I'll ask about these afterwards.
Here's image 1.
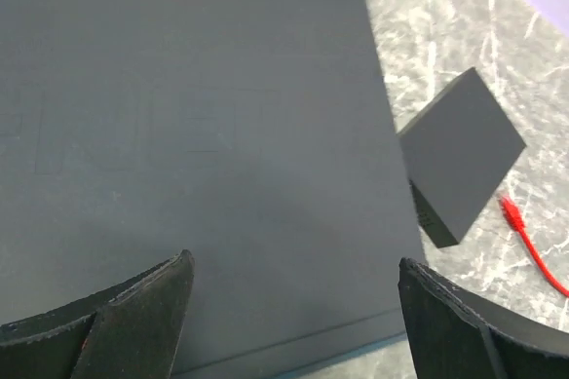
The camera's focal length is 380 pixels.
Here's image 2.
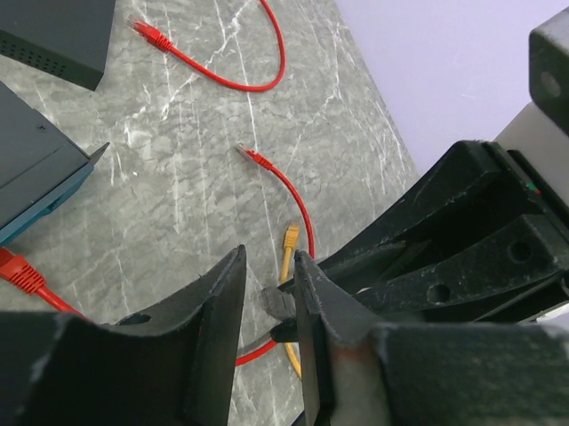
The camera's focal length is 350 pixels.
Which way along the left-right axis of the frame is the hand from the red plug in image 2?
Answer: right
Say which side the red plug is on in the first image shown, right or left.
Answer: right
